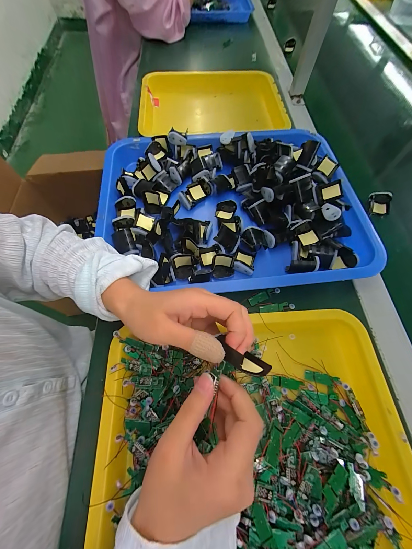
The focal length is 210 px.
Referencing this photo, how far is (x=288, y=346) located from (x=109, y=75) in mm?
1165

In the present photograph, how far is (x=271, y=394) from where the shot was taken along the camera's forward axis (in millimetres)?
251

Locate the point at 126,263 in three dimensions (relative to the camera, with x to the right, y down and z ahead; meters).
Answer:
(-0.091, -0.013, 0.237)

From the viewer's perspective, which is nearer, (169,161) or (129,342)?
(129,342)

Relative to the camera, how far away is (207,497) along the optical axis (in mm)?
120

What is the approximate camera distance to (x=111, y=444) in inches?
8.70

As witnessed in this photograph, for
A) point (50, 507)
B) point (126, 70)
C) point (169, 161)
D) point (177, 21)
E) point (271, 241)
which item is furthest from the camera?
point (126, 70)

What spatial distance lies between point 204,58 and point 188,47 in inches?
2.48

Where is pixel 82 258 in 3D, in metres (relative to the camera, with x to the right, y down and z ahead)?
(-0.142, -0.018, 0.238)

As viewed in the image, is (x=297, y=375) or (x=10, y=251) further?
(x=297, y=375)

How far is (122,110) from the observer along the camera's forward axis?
0.943m

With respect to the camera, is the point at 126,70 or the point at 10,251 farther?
the point at 126,70

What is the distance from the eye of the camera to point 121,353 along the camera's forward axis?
25.6 centimetres

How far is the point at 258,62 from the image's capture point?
651mm

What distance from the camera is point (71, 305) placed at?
540 mm

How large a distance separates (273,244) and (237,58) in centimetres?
79.9

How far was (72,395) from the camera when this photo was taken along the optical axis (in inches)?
10.74

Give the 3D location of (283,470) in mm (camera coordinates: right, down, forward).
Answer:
(79, 202, 213)

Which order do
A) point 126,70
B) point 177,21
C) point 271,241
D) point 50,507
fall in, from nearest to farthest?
point 50,507 < point 271,241 < point 177,21 < point 126,70

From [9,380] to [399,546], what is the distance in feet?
1.328

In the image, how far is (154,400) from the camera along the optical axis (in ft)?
0.773

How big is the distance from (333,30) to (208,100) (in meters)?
0.467

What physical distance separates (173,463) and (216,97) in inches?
28.28
